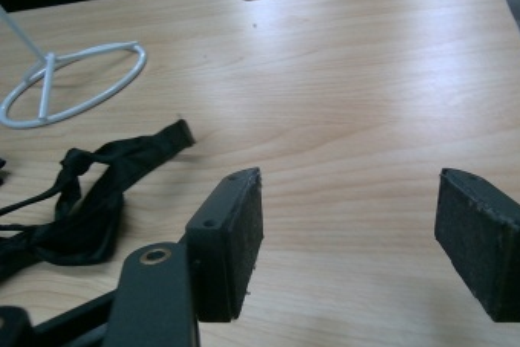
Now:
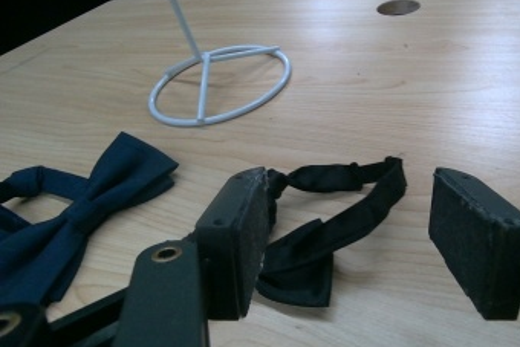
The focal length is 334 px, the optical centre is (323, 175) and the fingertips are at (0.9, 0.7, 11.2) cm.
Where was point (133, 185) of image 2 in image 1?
out of view
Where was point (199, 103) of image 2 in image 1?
[41, 103]
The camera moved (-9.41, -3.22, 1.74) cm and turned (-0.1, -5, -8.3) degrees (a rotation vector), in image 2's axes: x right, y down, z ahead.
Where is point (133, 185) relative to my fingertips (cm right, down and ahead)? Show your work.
Match in image 1: out of view, so can't triangulate
Estimated depth ≈ 21.2 cm
Right of the camera ≈ -12.2 cm
Down from the camera ≈ 0.7 cm
From the fingertips = (right, down, depth) - fingertips = (-12.2, 0.7, 21.2) - (0.9, 0.7, 11.2) = (-13.1, 0.0, 10.0) cm
Is that point where the fingertips would close? no
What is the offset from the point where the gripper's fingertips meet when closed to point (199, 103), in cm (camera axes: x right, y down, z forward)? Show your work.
Match in image 1: (41, 103)
Lens distortion: small
Corrected for the turn = (41, 103) rotated by (0.1, 5, 8.3) degrees = (100, 72)
Parallax in x = 100 - 199 = -99 px
Pixels from centre = 100 - 323 = -223 px
Depth = (focal length * move right - pixels from centre * move ahead) / parallax = (334 * (-9.41) - (-223) * 1.74) / (-99) = (-3142.94 - (-388.02)) / (-99) = -2754.92 / (-99) = 27.8 cm
Right of the camera = (x - centre x) * depth / focal length = (199 - 323) * 27.8 / 334 = -10.3 cm
Down from the camera = (y - centre y) * depth / focal length = (103 - 175) * 27.8 / 334 = -6.0 cm
From the fingertips = (right, down, depth) - fingertips = (-10.3, -6.0, 27.8) - (0.9, 0.7, 11.2) = (-11.2, -6.7, 16.6) cm
Is that point where the fingertips would close? no
